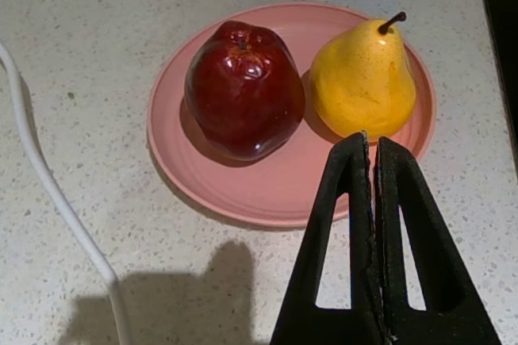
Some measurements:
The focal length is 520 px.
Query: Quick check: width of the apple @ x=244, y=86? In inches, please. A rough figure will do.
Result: About 3 inches.
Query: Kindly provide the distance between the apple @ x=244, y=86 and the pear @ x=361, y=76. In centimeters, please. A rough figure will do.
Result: About 7 centimeters.
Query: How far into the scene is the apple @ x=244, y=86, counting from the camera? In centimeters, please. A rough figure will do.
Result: About 30 centimeters.
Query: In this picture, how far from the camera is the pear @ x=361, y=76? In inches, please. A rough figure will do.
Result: About 13 inches.
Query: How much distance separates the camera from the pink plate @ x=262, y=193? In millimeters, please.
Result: About 352 millimeters.
